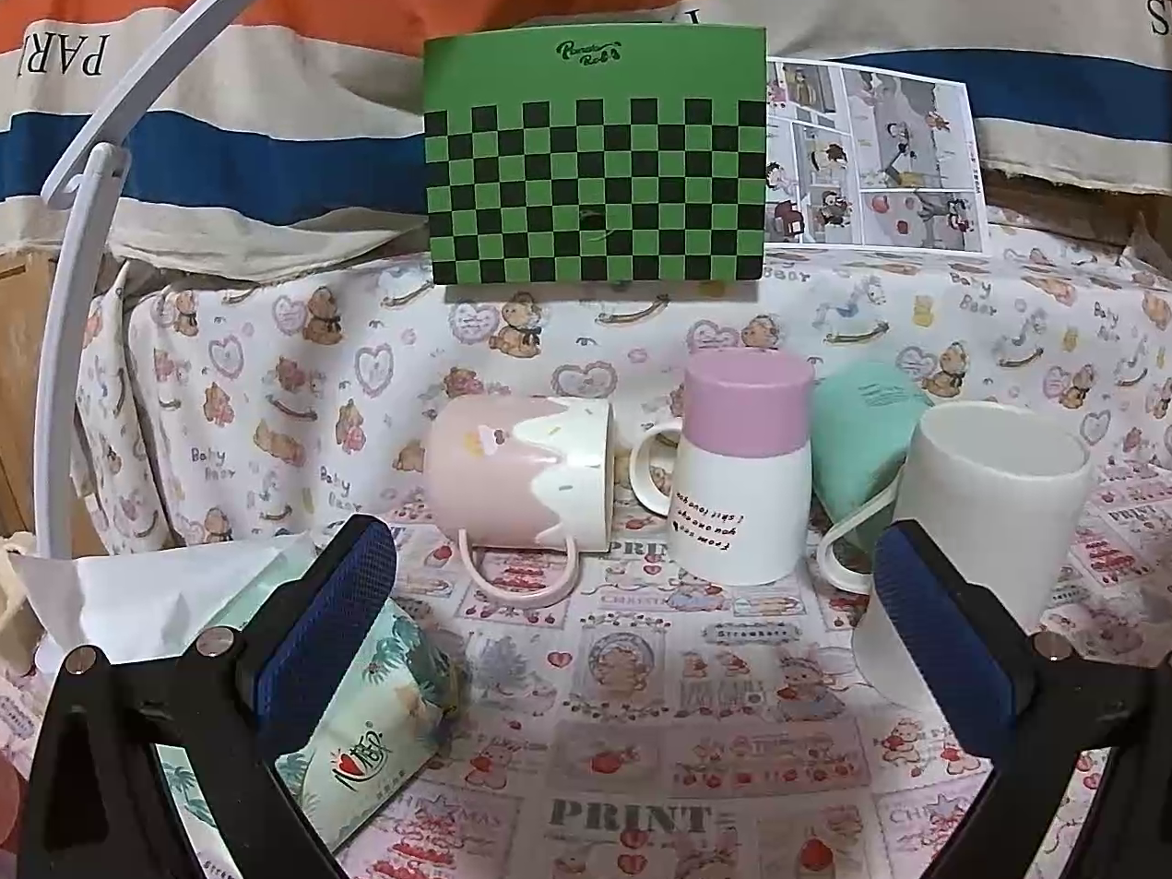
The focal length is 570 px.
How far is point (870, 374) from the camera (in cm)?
30.4
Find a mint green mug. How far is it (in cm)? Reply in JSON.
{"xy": [865, 409], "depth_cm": 28.0}
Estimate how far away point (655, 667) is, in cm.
21.5
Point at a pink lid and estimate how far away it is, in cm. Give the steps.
Location: (748, 400)
Endpoints: (683, 397), (808, 409)
Size in the image = √((808 − 683)² + (409 − 397)²) = 126 px
Physical size ≈ 5.9 cm
Depth = focal length × physical size ÷ size in the image = 570 × 5.9 ÷ 126 = 26.7 cm
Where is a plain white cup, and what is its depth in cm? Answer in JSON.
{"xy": [999, 483], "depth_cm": 14.9}
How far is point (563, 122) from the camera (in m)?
0.260
